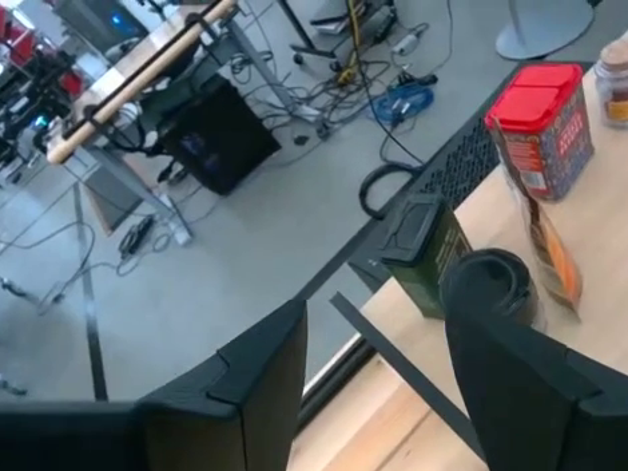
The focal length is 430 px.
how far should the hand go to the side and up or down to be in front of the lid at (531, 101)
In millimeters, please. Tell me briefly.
Approximately 123 mm to the right and 47 mm up.
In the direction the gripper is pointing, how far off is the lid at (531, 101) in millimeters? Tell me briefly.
223 mm along the approach axis.
